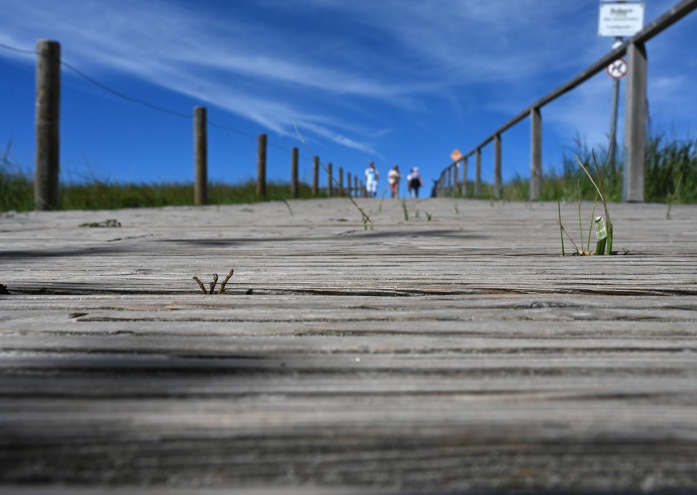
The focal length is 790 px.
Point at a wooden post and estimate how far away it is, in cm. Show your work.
Position in the image: (46, 126)
Edge pixels: (45, 209), (48, 39)
Size in the image = sqrt((48 - 45)**2 + (209 - 39)**2) = 170 px
True size ~ 95.0 cm
Distance = focal length * true size / size in the image = 790 * 95.0 / 170 = 441.5 cm
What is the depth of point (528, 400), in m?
1.62
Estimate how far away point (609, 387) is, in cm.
163.2
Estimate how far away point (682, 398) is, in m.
1.62
